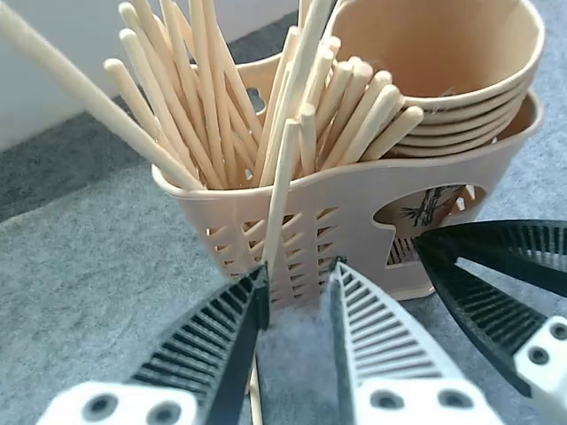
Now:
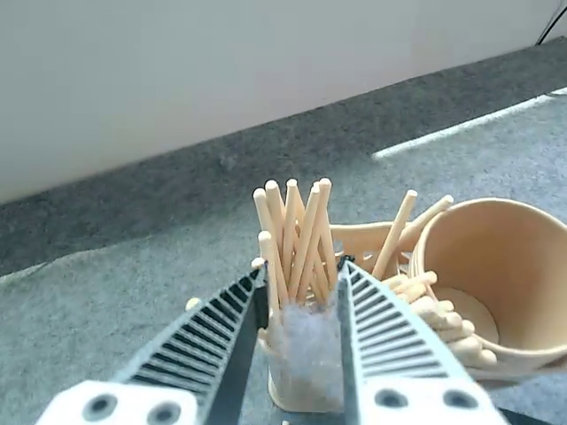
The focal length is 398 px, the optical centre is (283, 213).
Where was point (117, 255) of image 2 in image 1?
[54, 212]
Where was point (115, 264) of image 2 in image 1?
[54, 220]
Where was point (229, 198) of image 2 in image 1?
hidden
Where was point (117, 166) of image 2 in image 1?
[44, 127]
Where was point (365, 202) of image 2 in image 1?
hidden
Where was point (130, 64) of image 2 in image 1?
out of view
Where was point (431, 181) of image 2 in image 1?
hidden
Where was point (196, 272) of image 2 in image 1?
[142, 211]
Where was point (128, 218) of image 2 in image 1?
[61, 174]
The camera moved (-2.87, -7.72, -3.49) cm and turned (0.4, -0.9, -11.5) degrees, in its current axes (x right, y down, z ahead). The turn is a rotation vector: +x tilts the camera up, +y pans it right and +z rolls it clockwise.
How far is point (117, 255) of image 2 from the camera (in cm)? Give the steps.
In image 1: (54, 212)
Lens distortion: small
Without the rotation = (54, 212) rotated by (-0.4, 0.9, 11.5) degrees = (67, 170)
Parallax in y = 170 - 255 = -85 px
Pixels from centre = 170 - 213 = -43 px
Depth = (focal length * move down - pixels from centre * move ahead) / parallax = (398 * (-7.72) - (-43) * (-3.49)) / (-85) = (-3072.56 - 150.07) / (-85) = -3222.63 / (-85) = 37.9 cm
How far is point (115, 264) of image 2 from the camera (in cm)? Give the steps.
In image 1: (54, 220)
Lens distortion: small
Without the rotation = (54, 220) rotated by (-0.4, 0.9, 11.5) degrees = (65, 178)
Parallax in y = 178 - 264 = -86 px
Pixels from centre = 178 - 213 = -35 px
Depth = (focal length * move down - pixels from centre * move ahead) / parallax = (398 * (-7.72) - (-35) * (-3.49)) / (-86) = (-3072.56 - 122.15) / (-86) = -3194.71 / (-86) = 37.1 cm
